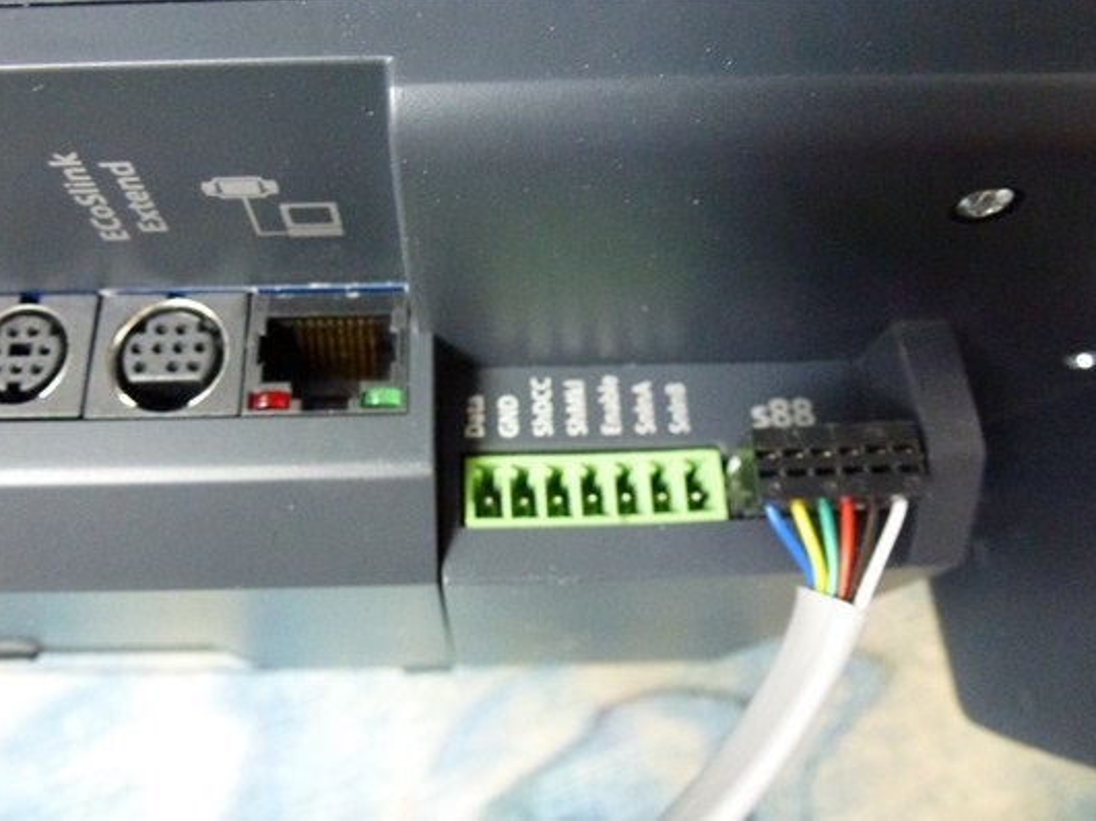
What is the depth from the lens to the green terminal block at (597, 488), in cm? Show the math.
Edge pixels: (462, 493), (726, 484)
True size across the view ≈ 2.7 cm
Size in pixels = √((726 - 462)² + (493 - 484)²) = 264 px
Focal length ≈ 860 px
Depth = focal length · true size / size in pixels = 860 · 2.7 / 264 = 8.8 cm
